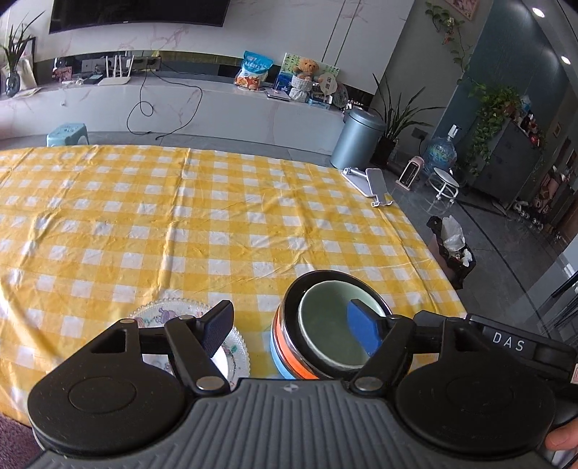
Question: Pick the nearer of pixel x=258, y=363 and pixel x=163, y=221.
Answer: pixel x=258, y=363

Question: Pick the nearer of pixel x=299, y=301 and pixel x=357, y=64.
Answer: pixel x=299, y=301

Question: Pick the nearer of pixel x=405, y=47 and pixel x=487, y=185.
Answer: pixel x=405, y=47

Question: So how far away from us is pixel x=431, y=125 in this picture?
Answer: 201 cm

